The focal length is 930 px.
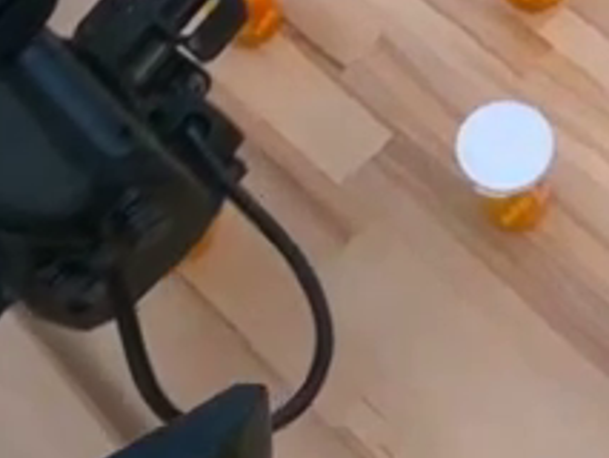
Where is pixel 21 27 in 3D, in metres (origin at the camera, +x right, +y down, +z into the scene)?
(-0.074, -0.054, 0.264)

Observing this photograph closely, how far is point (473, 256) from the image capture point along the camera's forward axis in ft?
1.566

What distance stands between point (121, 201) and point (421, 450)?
0.244 meters

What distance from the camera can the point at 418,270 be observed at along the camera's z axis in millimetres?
483

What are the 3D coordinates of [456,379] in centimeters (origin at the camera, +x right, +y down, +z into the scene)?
(7.7, 7.5, 45.8)

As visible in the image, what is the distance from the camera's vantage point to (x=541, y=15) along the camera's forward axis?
51.5 cm

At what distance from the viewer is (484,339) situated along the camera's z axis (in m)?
0.460

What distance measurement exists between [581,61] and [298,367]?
22.6 cm

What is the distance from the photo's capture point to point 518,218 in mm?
465

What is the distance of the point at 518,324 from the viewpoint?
18.02 inches

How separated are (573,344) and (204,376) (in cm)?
19.2

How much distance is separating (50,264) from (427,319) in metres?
0.249

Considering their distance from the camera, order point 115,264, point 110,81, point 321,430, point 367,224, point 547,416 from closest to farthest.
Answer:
point 115,264, point 110,81, point 547,416, point 321,430, point 367,224

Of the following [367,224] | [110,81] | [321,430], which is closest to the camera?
[110,81]

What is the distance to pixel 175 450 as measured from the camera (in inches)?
3.42

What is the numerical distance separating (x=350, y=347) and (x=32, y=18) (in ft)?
0.860

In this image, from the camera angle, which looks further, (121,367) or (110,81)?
(121,367)

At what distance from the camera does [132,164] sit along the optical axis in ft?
0.851

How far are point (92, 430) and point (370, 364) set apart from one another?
148 millimetres

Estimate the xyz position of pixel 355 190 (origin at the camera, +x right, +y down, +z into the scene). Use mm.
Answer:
(30, -21, 509)

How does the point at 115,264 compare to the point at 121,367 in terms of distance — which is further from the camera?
the point at 121,367

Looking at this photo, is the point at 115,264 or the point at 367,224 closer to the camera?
the point at 115,264

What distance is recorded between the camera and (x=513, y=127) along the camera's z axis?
1.394ft
